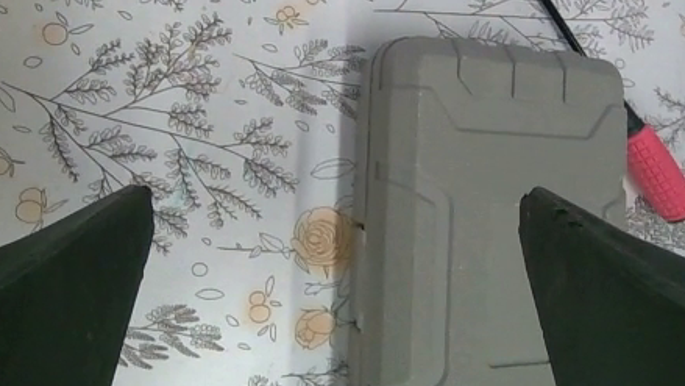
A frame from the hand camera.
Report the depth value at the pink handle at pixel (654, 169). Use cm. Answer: 31 cm.
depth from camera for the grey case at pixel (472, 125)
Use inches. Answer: 10 in.
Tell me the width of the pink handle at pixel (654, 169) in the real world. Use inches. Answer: 1 in.
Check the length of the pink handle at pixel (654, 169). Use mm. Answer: 53 mm.
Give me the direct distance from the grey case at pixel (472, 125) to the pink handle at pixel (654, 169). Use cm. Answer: 13 cm.
